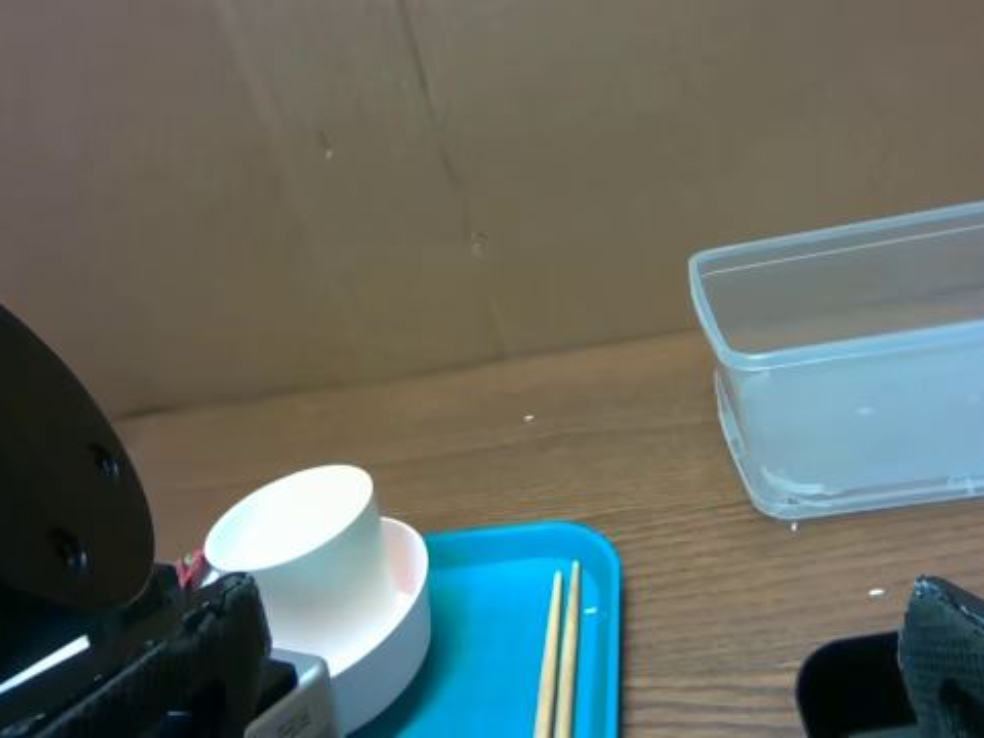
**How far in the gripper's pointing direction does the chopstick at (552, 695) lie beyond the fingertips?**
13.4 cm.

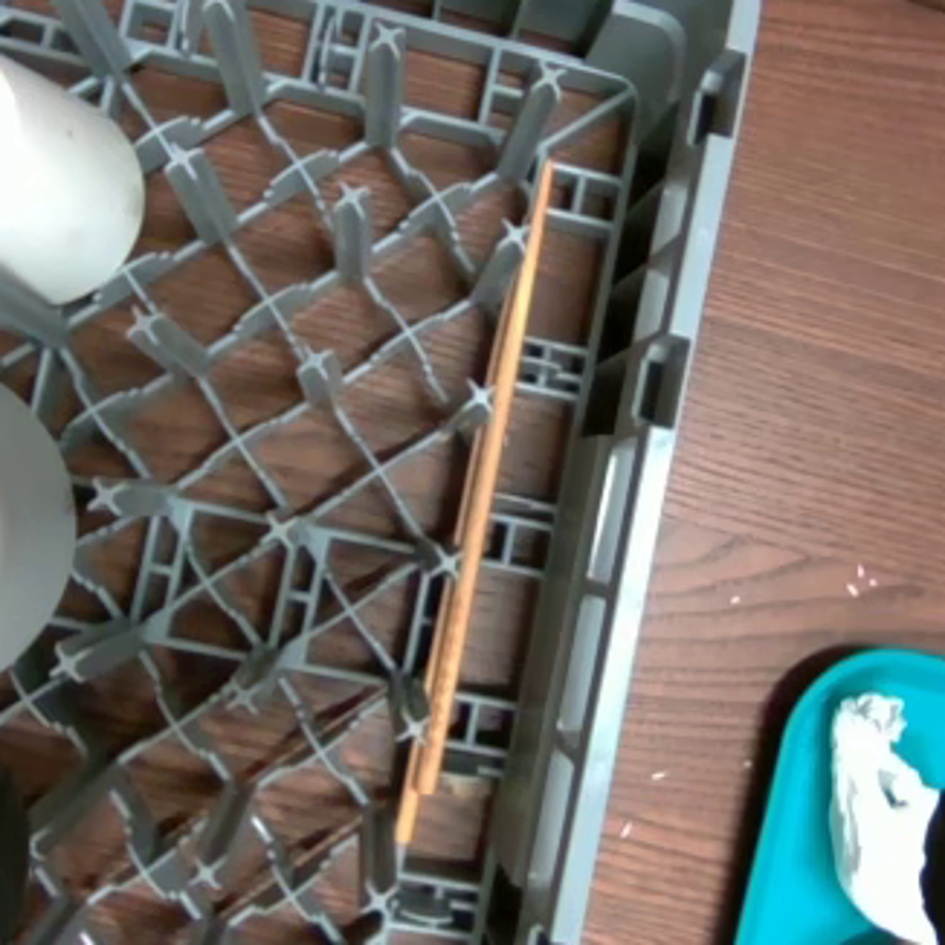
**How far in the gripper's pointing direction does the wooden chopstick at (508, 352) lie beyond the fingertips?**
24.8 cm.

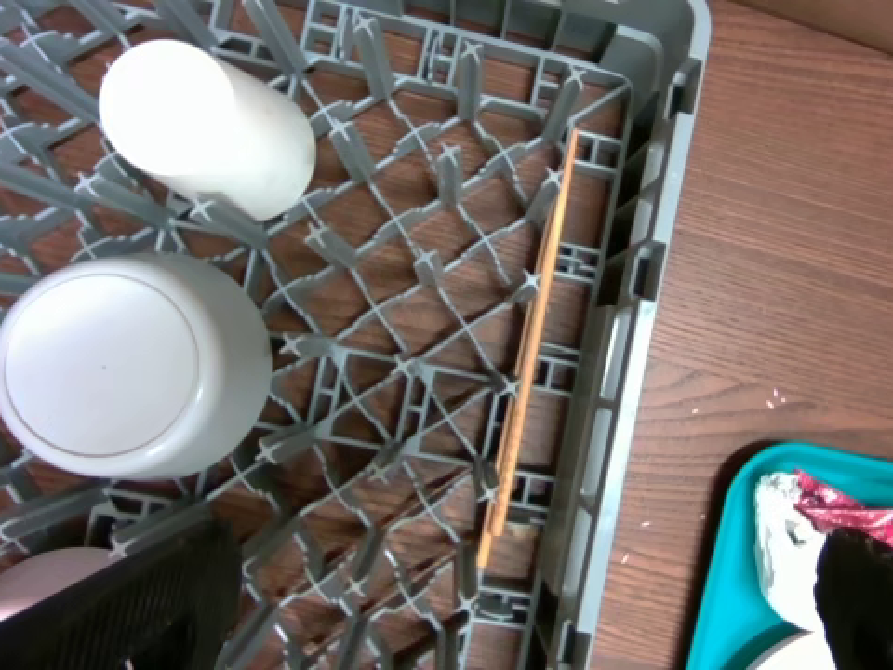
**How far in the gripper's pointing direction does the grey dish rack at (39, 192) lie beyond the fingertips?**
24.0 cm.

